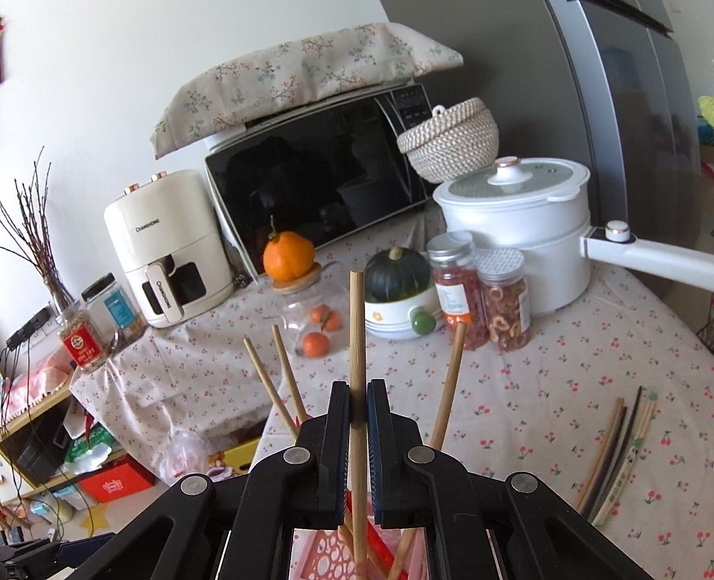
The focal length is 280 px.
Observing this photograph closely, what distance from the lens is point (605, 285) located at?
0.408m

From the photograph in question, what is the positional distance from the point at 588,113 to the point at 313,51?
0.512 metres

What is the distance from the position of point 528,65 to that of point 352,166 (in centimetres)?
43.3

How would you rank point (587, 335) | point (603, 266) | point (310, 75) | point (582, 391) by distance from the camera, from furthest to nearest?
point (310, 75), point (603, 266), point (587, 335), point (582, 391)

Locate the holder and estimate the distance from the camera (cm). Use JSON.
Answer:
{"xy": [330, 553], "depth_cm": 17.7}

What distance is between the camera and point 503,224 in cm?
35.9

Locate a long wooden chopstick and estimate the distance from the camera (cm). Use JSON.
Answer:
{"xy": [357, 330], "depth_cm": 13.3}

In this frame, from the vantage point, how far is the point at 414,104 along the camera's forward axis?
1.871 feet

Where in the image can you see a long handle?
(662, 260)

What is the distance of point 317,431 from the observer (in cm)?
9.1

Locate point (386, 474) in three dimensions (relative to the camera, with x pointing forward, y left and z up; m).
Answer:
(0.071, -0.007, -0.041)

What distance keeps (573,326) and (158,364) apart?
0.744m

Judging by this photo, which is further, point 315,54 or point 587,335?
point 315,54

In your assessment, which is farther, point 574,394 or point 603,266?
point 603,266

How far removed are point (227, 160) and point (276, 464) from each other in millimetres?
551

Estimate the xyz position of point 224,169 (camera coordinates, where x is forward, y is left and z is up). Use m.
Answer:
(0.503, 0.231, 0.224)

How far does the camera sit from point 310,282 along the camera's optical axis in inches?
19.48

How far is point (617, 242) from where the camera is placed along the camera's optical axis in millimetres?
311

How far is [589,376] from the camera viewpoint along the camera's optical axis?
30.3cm

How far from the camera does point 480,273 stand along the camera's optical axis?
14.11 inches
